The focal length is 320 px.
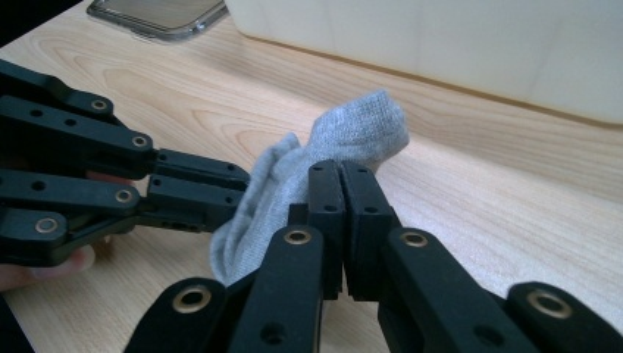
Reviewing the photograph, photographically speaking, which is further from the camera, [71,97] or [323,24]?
[323,24]

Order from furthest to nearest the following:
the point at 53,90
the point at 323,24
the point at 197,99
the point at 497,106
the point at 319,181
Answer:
the point at 197,99 > the point at 323,24 > the point at 497,106 > the point at 53,90 > the point at 319,181

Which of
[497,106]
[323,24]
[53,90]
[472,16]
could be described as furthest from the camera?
[323,24]

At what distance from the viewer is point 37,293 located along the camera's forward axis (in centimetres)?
15.5

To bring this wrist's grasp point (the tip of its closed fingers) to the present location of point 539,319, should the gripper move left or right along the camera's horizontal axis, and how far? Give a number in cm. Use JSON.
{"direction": "right", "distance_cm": 2.8}

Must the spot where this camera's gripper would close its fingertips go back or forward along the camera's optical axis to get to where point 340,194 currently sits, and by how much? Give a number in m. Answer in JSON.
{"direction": "back", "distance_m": 0.030}

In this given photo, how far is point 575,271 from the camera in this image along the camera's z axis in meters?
0.12

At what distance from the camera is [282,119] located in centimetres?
19.5

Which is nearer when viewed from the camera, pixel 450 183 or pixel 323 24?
pixel 450 183

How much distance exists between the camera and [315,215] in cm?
7.4

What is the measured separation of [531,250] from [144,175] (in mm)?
157

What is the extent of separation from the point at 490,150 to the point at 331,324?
0.356ft

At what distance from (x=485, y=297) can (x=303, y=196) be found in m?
0.06

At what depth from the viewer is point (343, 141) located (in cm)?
9.6

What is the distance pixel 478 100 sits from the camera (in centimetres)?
17.2

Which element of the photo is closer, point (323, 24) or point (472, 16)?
point (472, 16)

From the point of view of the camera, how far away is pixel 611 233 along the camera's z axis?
0.12 metres

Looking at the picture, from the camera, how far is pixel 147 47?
28.7 cm

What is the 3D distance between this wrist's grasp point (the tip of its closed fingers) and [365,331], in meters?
0.05

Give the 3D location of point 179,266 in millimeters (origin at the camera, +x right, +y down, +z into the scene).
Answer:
(-61, 42, 149)

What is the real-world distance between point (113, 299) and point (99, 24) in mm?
326

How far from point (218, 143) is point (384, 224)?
0.14 metres

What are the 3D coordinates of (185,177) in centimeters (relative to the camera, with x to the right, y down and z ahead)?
(-5.0, 0.0, 12.9)

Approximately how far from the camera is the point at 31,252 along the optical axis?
0.09 meters

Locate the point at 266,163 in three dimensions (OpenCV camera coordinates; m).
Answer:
(-0.017, -0.005, 0.124)

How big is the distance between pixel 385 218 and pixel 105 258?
6.01 inches

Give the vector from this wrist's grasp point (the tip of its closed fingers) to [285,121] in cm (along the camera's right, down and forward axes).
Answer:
(-2.4, -4.0, 8.0)
